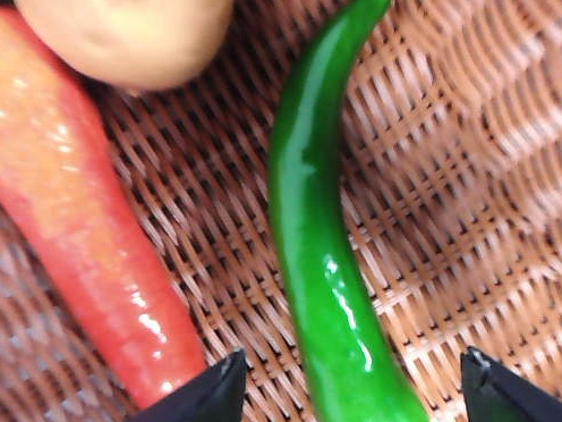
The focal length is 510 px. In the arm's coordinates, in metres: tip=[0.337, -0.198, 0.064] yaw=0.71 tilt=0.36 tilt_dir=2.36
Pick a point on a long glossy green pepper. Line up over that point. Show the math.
Long glossy green pepper: at (330, 294)
Going straight down, the gripper lands at: (356, 356)
Offset right in the picture ≈ -0.007 m
Offset up in the picture ≈ 0.018 m
Picture right, in the arm's axes = (cos(yaw), sin(yaw)) = (cos(0.71), sin(0.71)) = (0.758, 0.652)
Picture up, in the arm's axes = (-sin(yaw), cos(yaw)) = (-0.652, 0.758)
Move = offset right * picture right + offset up * picture up = -0.007 * (0.758, 0.652) + 0.018 * (-0.652, 0.758) = (-0.017, 0.009) m
Target = tip + move = (0.337, -0.198) + (-0.017, 0.009) = (0.320, -0.189) m
Length of the move = sqrt((-0.017)^2 + 0.009^2) = 0.019 m
Already lined up (within 0.02 m)? 0.019 < 0.02, so yes
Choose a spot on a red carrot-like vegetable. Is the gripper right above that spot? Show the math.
Red carrot-like vegetable: at (81, 227)
Going straight down, the gripper lands at: (356, 356)
Offset right in the picture ≈ -0.074 m
Offset up in the picture ≈ 0.037 m
Picture right, in the arm's axes = (cos(yaw), sin(yaw)) = (cos(0.71), sin(0.71)) = (0.758, 0.652)
Picture up, in the arm's axes = (-sin(yaw), cos(yaw)) = (-0.652, 0.758)
Move = offset right * picture right + offset up * picture up = -0.074 * (0.758, 0.652) + 0.037 * (-0.652, 0.758) = (-0.080, -0.020) m
Target = tip + move = (0.337, -0.198) + (-0.080, -0.020) = (0.257, -0.218) m
Length of the move = sqrt((-0.080)^2 + (-0.020)^2) = 0.082 m
Lined up (within 0.02 m)? 0.082 >= 0.02, so no
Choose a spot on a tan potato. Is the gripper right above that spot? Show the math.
Tan potato: at (127, 28)
Going straight down, the gripper lands at: (356, 356)
Offset right in the picture ≈ -0.052 m
Offset up in the picture ≈ 0.082 m
Picture right, in the arm's axes = (cos(yaw), sin(yaw)) = (cos(0.71), sin(0.71)) = (0.758, 0.652)
Picture up, in the arm's axes = (-sin(yaw), cos(yaw)) = (-0.652, 0.758)
Move = offset right * picture right + offset up * picture up = -0.052 * (0.758, 0.652) + 0.082 * (-0.652, 0.758) = (-0.093, 0.028) m
Target = tip + move = (0.337, -0.198) + (-0.093, 0.028) = (0.244, -0.170) m
Length of the move = sqrt((-0.093)^2 + 0.028^2) = 0.097 m
Lined up (within 0.02 m)? 0.097 >= 0.02, so no
